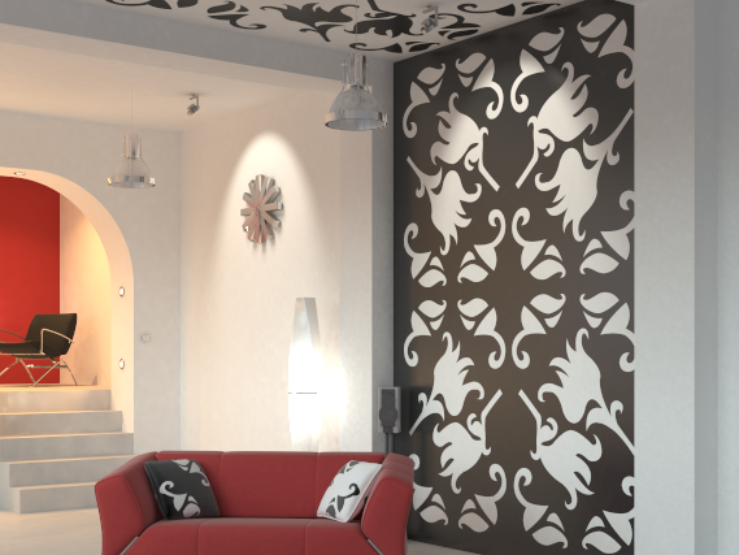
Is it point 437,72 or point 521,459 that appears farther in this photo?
point 437,72

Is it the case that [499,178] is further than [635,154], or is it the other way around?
[499,178]

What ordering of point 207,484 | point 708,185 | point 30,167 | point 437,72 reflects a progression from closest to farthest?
point 708,185, point 207,484, point 437,72, point 30,167

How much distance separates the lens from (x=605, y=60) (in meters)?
7.03

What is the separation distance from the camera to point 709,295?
6.27 m

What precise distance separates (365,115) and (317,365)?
2.57 m

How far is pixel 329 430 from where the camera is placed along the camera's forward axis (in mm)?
9116

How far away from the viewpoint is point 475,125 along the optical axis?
26.0ft

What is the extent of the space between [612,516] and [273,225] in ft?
13.6

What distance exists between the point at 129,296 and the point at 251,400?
1.77m

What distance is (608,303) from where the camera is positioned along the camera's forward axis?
6.92 m

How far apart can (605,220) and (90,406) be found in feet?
19.7

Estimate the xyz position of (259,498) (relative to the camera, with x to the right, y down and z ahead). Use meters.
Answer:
(-0.67, 1.34, 6.89)

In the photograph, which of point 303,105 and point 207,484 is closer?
point 207,484

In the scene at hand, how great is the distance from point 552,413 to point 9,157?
18.4 feet

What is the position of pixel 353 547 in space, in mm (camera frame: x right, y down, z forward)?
(-85, 1478, 6224)

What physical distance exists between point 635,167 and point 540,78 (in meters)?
1.17

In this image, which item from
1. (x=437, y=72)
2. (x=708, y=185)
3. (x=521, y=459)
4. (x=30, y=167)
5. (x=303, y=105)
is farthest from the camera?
(x=30, y=167)

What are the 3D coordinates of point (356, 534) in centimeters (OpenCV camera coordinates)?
(-7, 141, 625)

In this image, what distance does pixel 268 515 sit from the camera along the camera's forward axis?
6.87m

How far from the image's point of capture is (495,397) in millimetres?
7637

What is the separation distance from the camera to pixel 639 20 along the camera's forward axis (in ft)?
21.6

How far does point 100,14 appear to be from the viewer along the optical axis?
723 cm
